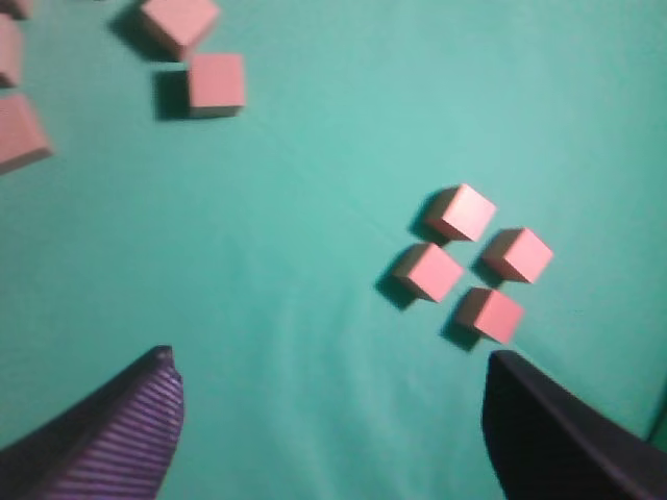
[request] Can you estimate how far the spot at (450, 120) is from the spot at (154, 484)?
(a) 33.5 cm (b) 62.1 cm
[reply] (a) 33.5 cm
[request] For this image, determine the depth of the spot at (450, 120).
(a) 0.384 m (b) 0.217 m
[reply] (a) 0.384 m
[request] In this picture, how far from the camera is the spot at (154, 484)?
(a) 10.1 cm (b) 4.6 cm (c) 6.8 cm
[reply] (a) 10.1 cm
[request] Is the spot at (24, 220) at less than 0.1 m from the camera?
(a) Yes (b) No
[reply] (b) No
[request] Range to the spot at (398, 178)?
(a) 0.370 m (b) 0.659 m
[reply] (a) 0.370 m
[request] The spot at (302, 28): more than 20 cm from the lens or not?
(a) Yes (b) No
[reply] (a) Yes
